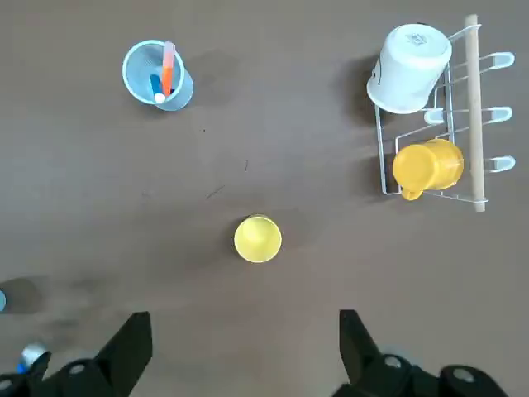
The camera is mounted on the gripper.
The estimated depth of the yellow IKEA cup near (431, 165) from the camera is forty-two centimetres.
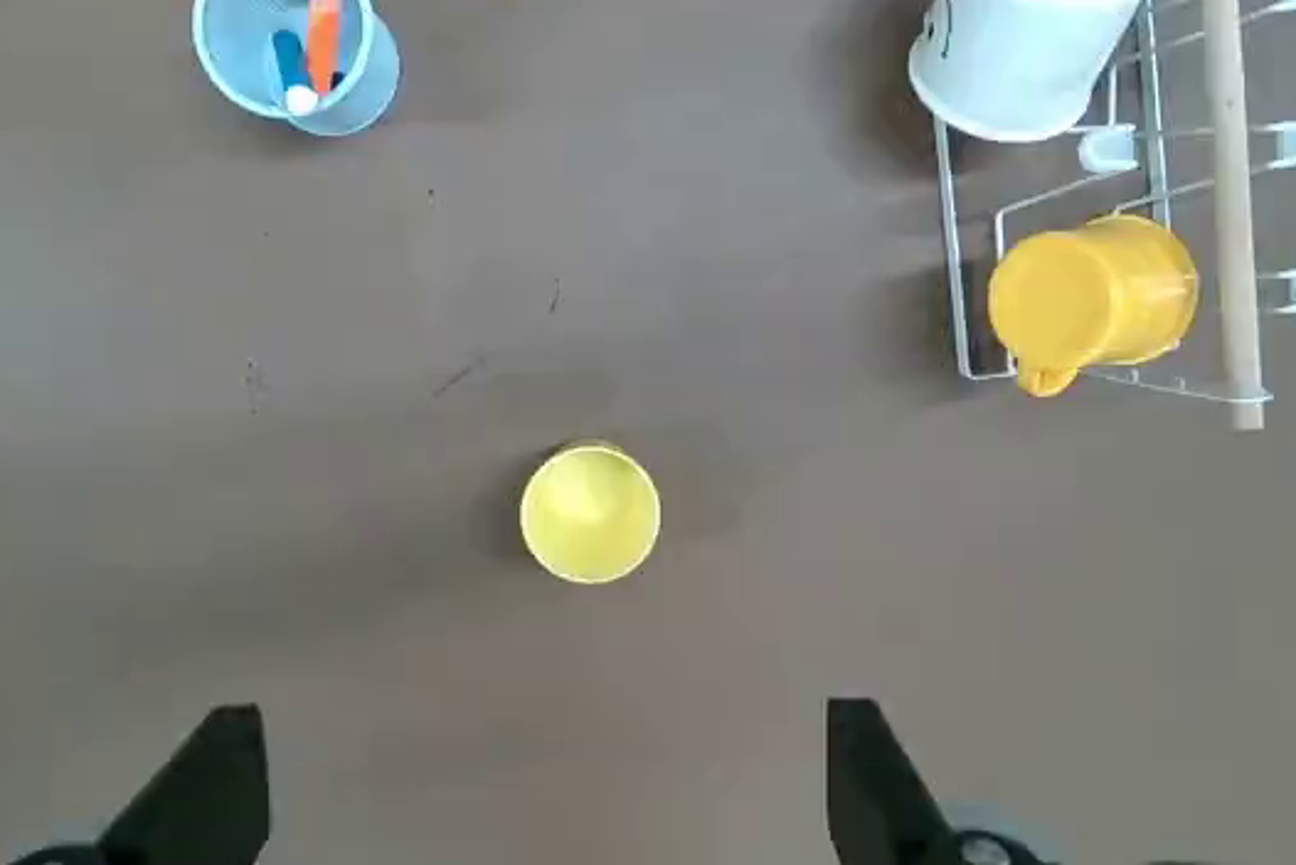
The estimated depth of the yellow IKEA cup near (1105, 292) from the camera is forty-two centimetres.
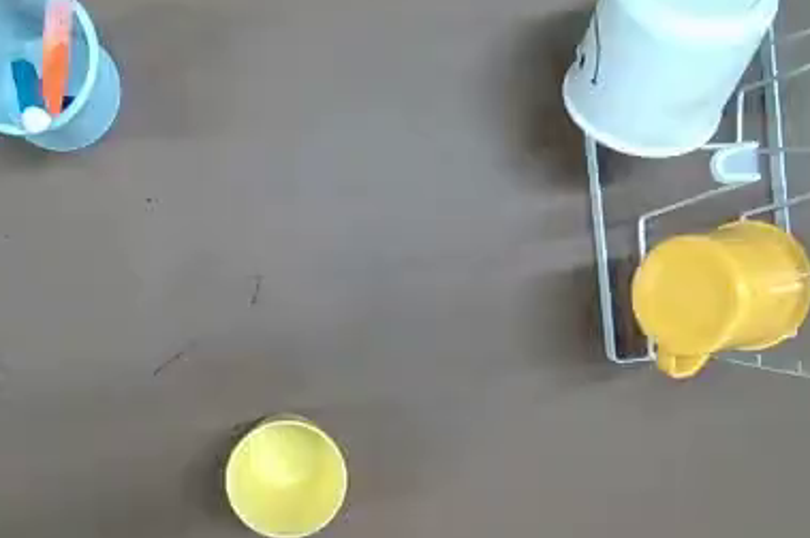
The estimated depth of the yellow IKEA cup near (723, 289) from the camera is forty-three centimetres.
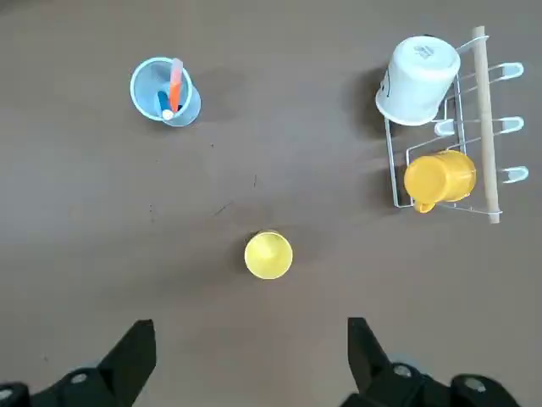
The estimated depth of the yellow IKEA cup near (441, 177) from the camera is forty-three centimetres.
